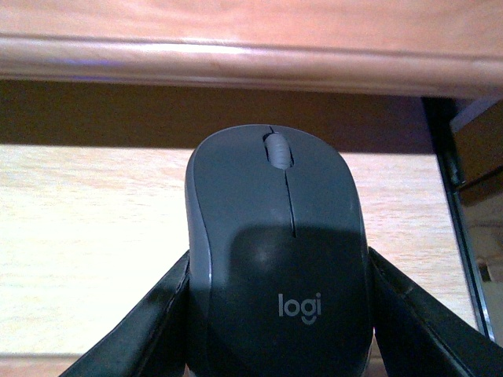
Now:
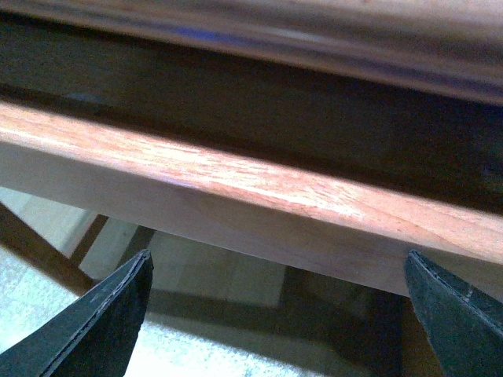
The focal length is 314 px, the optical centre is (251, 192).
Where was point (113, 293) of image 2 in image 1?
on the gripper
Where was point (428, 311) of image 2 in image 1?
on the gripper
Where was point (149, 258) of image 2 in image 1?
on the gripper
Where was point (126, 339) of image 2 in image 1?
on the gripper
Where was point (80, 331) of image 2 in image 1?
on the gripper
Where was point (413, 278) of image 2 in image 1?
on the gripper
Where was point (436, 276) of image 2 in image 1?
on the gripper
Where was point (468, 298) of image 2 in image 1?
on the gripper
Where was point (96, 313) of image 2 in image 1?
on the gripper
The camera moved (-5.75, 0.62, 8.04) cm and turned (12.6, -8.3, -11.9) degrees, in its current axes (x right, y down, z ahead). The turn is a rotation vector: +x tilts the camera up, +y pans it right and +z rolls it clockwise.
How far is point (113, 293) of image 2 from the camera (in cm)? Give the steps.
In image 1: it moves with the camera, so can't triangulate
Depth by eye ≈ 7.8 cm
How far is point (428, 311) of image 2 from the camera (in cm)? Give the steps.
In image 1: it moves with the camera, so can't triangulate
Depth by eye ≈ 9.0 cm
